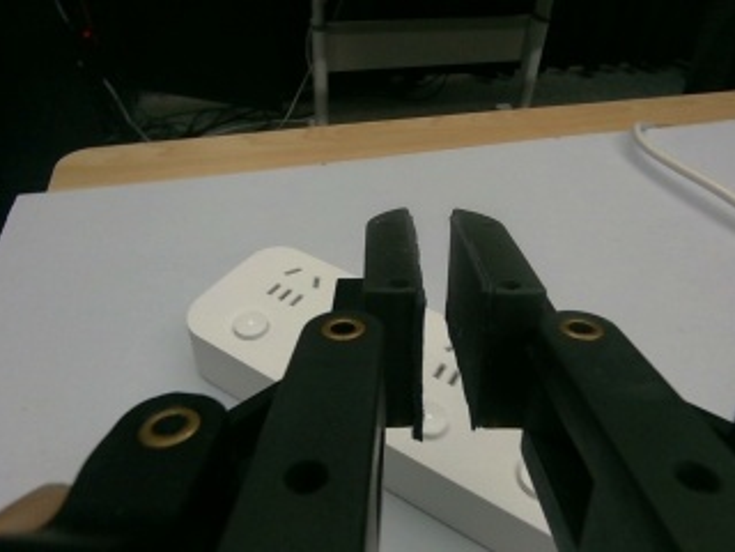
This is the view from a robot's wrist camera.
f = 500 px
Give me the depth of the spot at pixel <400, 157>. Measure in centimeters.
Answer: It's roughly 39.4 centimeters from the lens.
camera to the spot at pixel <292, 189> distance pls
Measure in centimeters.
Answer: Around 35.7 centimeters.
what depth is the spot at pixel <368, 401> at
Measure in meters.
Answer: Roughly 0.062 meters.
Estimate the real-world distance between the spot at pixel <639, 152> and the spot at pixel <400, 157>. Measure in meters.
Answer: Just about 0.203 meters.
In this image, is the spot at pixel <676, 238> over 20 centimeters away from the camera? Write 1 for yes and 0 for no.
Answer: 1
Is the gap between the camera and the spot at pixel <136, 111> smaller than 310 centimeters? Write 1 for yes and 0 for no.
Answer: 1
